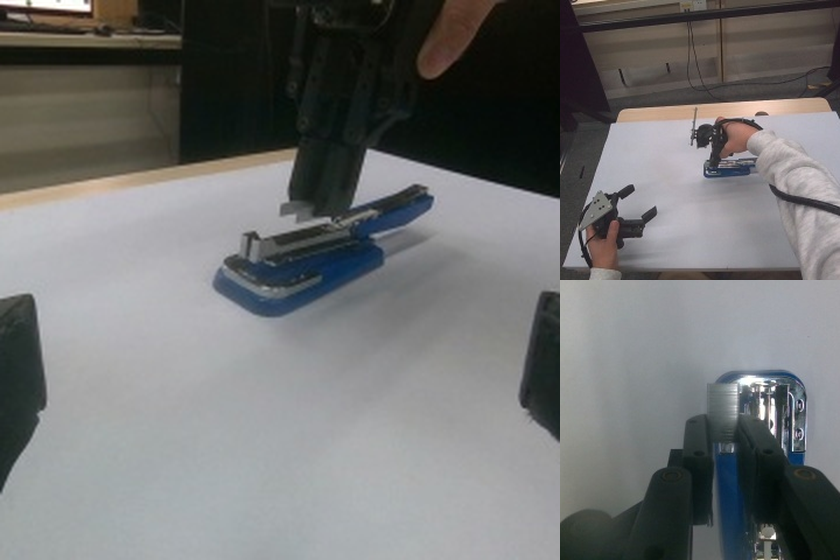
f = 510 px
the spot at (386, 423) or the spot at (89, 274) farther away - The spot at (89, 274)
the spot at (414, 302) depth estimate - 14 inches
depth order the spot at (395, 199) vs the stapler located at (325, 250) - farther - The spot at (395, 199)
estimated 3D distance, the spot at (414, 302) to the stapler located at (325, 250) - 3 inches
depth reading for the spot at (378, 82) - 11 inches
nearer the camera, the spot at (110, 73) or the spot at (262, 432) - The spot at (262, 432)
